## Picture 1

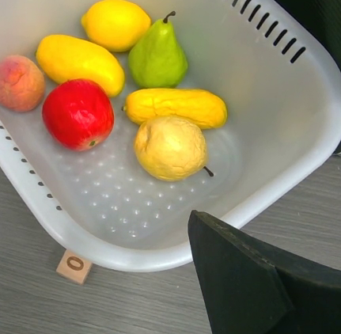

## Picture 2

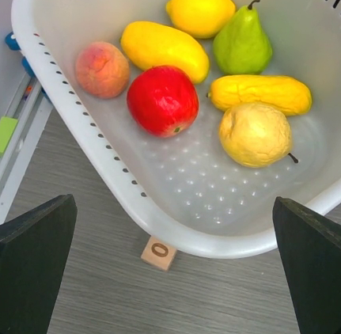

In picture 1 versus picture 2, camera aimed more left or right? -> right
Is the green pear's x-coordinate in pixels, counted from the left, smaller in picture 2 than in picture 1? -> no
